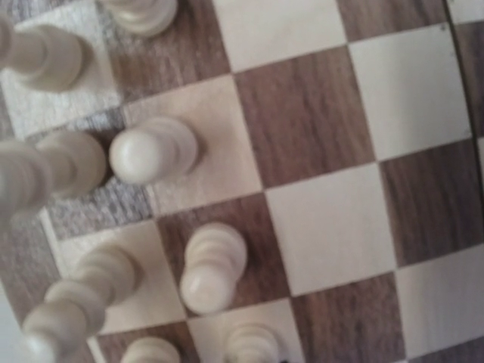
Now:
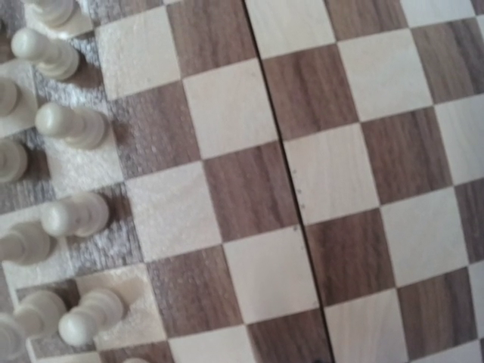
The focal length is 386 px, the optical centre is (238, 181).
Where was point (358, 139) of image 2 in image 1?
out of view
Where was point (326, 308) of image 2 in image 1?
[480, 138]
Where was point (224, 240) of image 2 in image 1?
[350, 40]
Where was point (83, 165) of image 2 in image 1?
out of view
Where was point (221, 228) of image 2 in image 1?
[347, 23]
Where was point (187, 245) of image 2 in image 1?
[298, 46]
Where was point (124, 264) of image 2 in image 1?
[202, 79]
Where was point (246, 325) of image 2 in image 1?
[380, 163]
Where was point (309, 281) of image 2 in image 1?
[460, 101]
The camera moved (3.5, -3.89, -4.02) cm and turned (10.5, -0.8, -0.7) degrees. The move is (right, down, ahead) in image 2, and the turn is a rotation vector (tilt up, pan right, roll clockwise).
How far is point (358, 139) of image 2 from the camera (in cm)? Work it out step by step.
Match in image 1: out of view, so can't triangulate
Depth by eye ≈ 13.4 cm
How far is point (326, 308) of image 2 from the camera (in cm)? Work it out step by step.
Match in image 1: (480, 138)
Lens distortion: too large to triangulate
Depth by eye ≈ 13.4 cm
